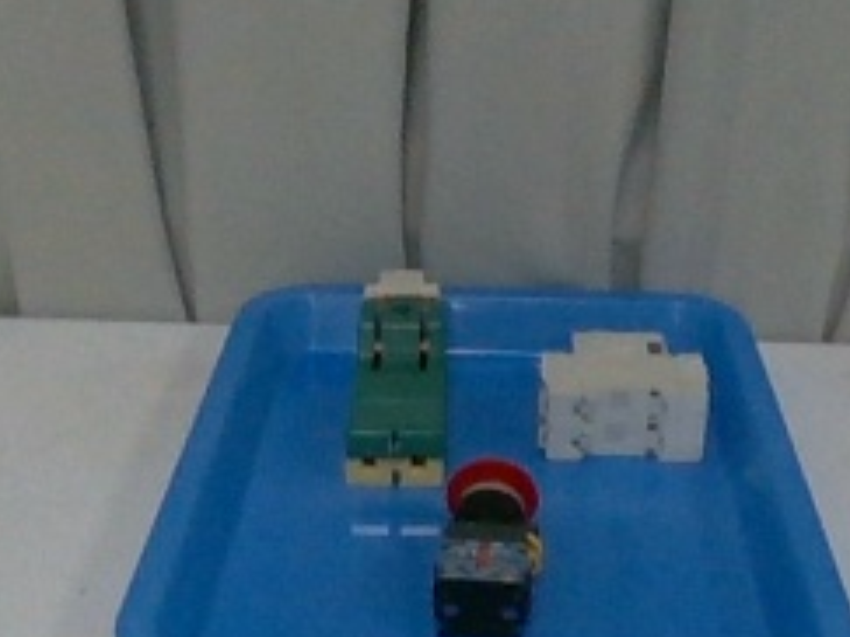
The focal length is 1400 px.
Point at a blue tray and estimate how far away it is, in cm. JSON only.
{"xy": [690, 593], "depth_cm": 55.8}
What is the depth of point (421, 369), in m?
0.653
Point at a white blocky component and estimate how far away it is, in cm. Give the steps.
Location: (620, 393)
Opposite edges: (540, 397), (708, 397)
Size in the image = 708 - 540 = 168 px
Real size: about 7.6 cm
Distance = focal length * real size / size in the image = 1400 * 7.6 / 168 = 63.3 cm
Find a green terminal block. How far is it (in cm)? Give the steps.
Location: (393, 446)
Opposite edges: (355, 378), (445, 378)
Size in the image = 445 - 355 = 90 px
Real size: about 4.2 cm
Distance = focal length * real size / size in the image = 1400 * 4.2 / 90 = 65.3 cm
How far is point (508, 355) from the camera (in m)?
0.728
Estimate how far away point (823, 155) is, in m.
0.690
